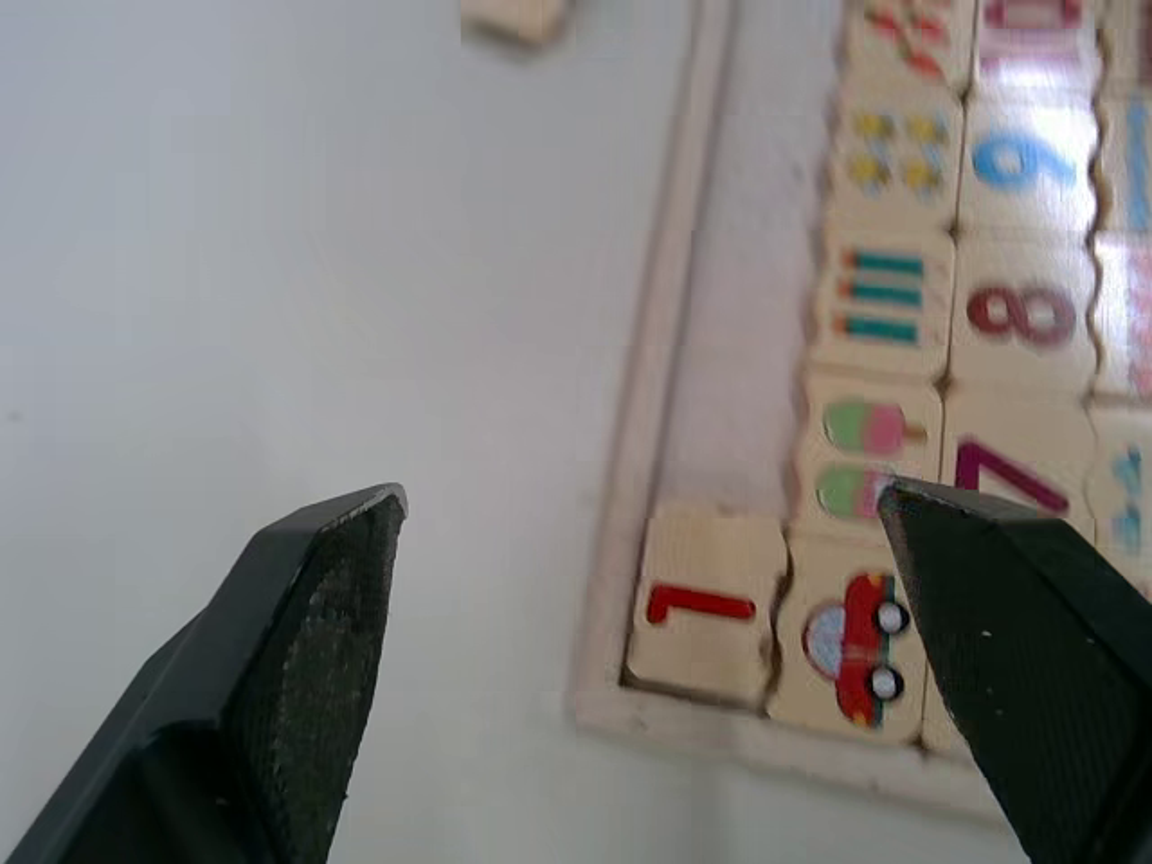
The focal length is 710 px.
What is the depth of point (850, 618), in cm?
13.4
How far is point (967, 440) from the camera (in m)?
0.14
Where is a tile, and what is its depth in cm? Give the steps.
Pixel: (713, 566)
Endpoints: (692, 693), (722, 514)
Span in pixels = √((722 - 692)² + (693 - 514)²) = 181 px
Actual span ≈ 3.5 cm
Depth = focal length · actual span / span in pixels = 710 · 3.5 / 181 = 13.7 cm
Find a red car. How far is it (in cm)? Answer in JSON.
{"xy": [850, 634], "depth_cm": 13.4}
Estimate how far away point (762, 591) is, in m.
0.14
